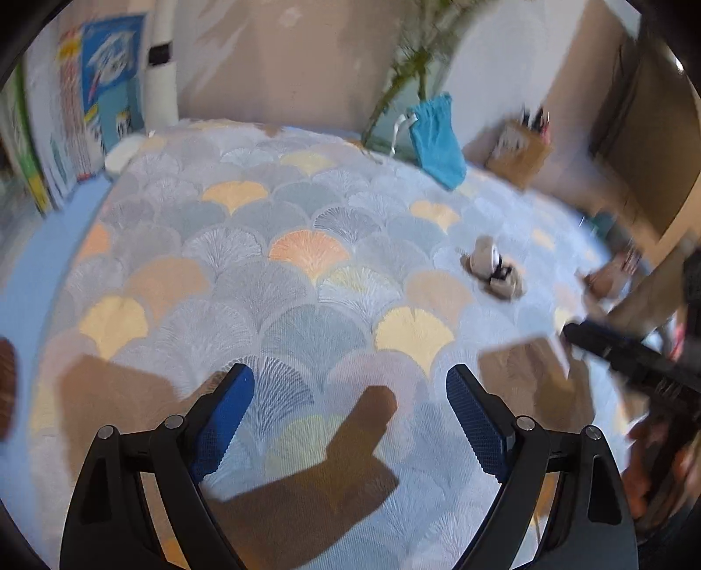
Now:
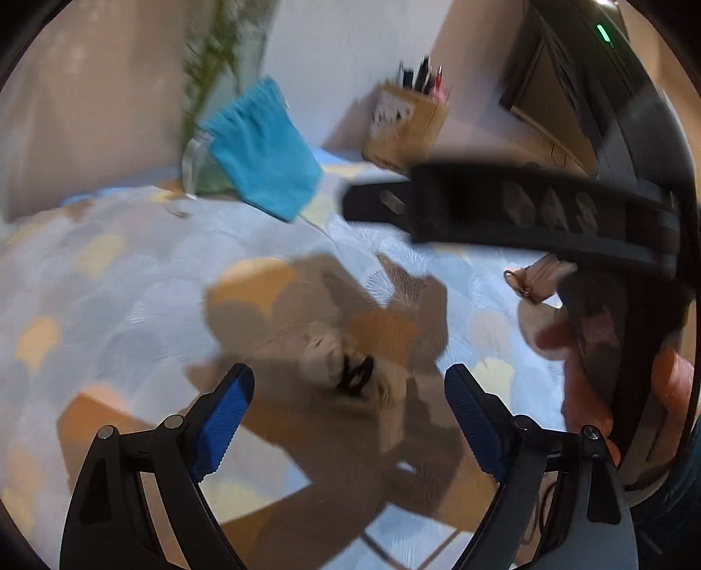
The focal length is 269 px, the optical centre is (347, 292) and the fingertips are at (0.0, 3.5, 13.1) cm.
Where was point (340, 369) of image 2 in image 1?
[496, 262]
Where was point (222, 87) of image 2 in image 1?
[410, 87]
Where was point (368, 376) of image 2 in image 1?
[509, 272]
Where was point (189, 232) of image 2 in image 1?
[385, 173]
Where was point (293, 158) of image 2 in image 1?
[452, 153]
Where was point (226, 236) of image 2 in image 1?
[411, 183]
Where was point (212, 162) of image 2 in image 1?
[408, 134]
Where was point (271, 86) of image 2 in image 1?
[449, 100]
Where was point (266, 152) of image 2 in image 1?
[436, 143]
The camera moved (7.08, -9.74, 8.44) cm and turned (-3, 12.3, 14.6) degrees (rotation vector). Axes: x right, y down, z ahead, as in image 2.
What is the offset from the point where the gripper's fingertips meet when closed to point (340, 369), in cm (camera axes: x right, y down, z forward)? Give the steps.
Match in image 1: (496, 262)
Lens distortion: too large to triangulate
Estimated depth: about 12.8 cm
Right of the camera = (x - centre x) * depth / focal length = (340 - 347) * 12.8 / 269 = -0.3 cm
Down from the camera = (y - centre y) * depth / focal length = (369 - 292) * 12.8 / 269 = 3.7 cm
Offset = (right, down, depth) - fingertips = (-0.3, 3.7, 12.8) - (0.0, 3.5, 13.1) = (-0.3, 0.2, -0.3) cm
Would closing now pinch that exact spot? yes
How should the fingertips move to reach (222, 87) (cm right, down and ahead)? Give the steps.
Match in image 1: (410, 87)
Lens distortion: too large to triangulate
Estimated depth: about 16.9 cm
Right of the camera: about -11.2 cm
Down from the camera: about -18.4 cm
Offset = (right, down, depth) - fingertips = (-11.2, -18.4, 16.9) - (0.0, 3.5, 13.1) = (-11.2, -21.9, 3.8) cm
Would closing now pinch that exact spot? no
